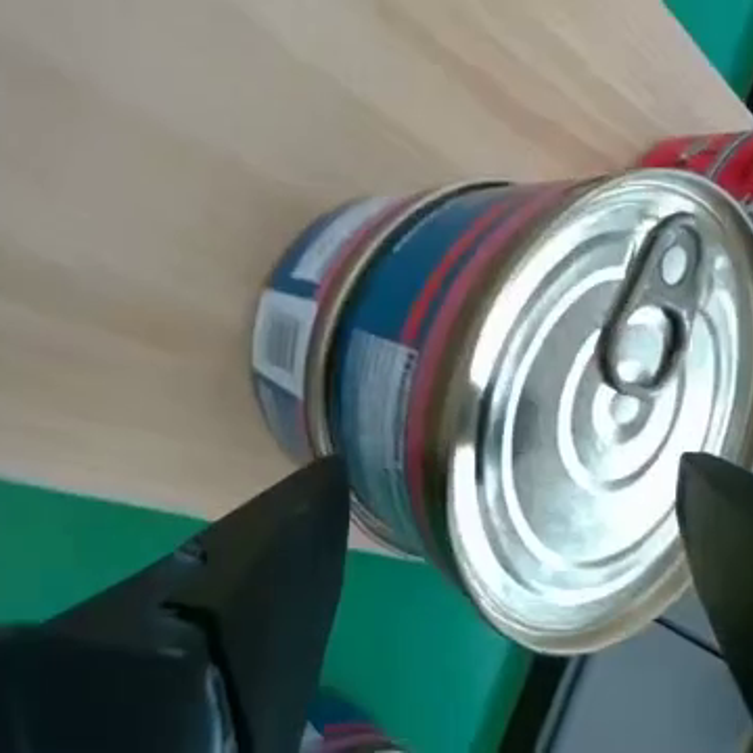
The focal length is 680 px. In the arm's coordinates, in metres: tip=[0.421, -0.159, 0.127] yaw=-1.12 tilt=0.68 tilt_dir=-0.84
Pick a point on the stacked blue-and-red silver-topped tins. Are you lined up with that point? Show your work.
Stacked blue-and-red silver-topped tins: pixel (503, 419)
Spot straight below the gripper: (499, 488)
Offset right in the image ≈ 0.000 m
Offset up in the image ≈ 0.011 m
Image right, in the arm's axes = (cos(yaw), sin(yaw)) = (cos(-1.12), sin(-1.12)) = (0.436, -0.900)
Image up, in the arm's axes = (-sin(yaw), cos(yaw)) = (0.900, 0.436)
Move = offset right · image right + offset up · image up = 0.000 · (0.436, -0.900) + 0.011 · (0.900, 0.436) = (0.010, 0.005) m
New position = tip + move = (0.421, -0.159) + (0.010, 0.005) = (0.431, -0.154) m
Distance to move = √(0.010² + 0.005²) = 0.011 m
Lined up (within 0.02 m)? 0.011 < 0.02, so yes
